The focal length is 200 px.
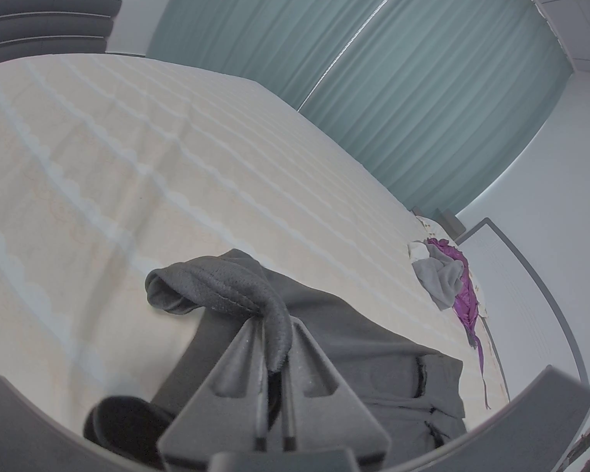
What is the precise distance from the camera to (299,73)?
1.216 m

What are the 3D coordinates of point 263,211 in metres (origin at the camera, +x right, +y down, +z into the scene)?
(-0.041, -0.033, 0.261)

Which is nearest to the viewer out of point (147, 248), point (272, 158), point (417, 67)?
point (147, 248)

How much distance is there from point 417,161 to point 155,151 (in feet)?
5.888

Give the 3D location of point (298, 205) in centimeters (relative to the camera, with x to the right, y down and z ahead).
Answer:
(0.6, -5.0, 32.9)

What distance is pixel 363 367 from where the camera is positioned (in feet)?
0.615

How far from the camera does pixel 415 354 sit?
26.1 centimetres

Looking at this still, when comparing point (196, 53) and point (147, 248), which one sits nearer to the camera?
point (147, 248)

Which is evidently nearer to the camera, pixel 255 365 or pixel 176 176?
pixel 255 365

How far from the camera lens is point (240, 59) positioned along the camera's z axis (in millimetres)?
1183

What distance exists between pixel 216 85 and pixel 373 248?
0.668 m

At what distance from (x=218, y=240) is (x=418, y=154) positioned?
1.761 m

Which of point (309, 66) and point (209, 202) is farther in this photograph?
point (309, 66)

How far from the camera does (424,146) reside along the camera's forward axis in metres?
1.363

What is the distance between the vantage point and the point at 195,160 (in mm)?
231

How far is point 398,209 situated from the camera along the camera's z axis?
1044 millimetres

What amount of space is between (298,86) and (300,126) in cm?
77.2

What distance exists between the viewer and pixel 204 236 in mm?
180

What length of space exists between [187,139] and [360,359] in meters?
0.355

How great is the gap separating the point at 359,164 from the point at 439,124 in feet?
2.698

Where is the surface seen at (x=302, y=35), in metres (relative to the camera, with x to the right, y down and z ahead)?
(0.090, -1.436, 1.034)

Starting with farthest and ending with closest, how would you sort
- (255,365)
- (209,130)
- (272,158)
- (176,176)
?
(272,158) > (209,130) > (176,176) > (255,365)

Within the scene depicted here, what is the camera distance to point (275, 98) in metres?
1.006
